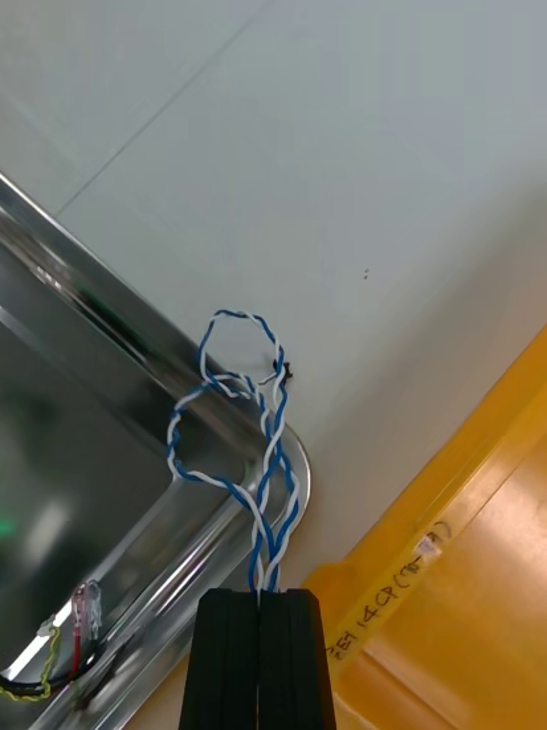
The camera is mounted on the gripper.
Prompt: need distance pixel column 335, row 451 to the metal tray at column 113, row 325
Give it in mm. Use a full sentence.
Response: Pixel column 335, row 451 and the metal tray at column 113, row 325 sit about 138 mm from each other.

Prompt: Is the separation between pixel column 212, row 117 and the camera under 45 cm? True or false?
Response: True

